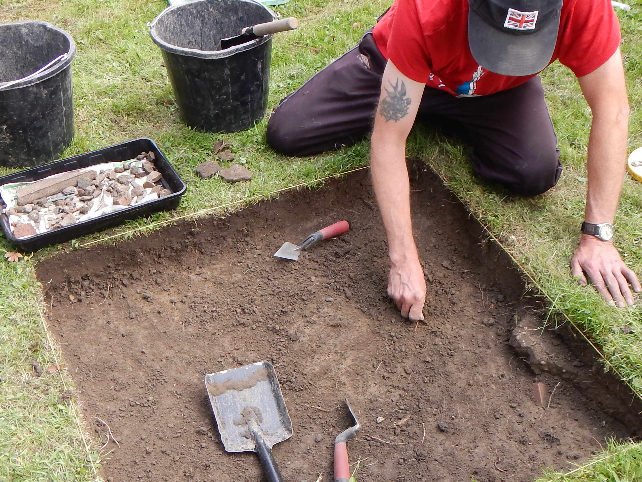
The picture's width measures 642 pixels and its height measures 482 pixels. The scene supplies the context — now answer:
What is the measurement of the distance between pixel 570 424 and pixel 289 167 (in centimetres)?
193

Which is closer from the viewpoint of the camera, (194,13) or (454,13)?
(454,13)

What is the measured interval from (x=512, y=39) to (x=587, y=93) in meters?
0.68

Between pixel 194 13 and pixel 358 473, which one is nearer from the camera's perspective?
pixel 358 473

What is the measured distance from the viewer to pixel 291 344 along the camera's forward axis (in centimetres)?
311

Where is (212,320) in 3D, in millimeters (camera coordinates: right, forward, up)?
(-500, 3207, -367)

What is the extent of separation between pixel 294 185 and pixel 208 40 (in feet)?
3.50

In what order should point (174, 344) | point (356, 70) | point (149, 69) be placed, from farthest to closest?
point (149, 69), point (356, 70), point (174, 344)

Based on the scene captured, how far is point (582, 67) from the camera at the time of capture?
9.63ft

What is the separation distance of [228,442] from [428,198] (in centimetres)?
173

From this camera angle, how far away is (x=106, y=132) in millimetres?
3995

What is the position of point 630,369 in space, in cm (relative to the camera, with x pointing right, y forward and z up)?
(122, 274, -51)

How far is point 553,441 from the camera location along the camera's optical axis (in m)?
2.69

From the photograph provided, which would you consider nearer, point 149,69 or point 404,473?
point 404,473

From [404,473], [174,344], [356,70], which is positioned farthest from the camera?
[356,70]

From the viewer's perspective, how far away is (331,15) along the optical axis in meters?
4.98

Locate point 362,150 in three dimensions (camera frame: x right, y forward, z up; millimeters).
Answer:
(229, 3865, 492)

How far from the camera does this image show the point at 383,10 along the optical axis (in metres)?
5.03

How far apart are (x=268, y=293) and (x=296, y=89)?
4.94ft

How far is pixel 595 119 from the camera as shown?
3.03 metres

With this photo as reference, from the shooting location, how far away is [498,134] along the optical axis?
139 inches

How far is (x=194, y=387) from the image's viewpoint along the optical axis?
115 inches

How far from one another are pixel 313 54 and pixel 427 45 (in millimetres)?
1853
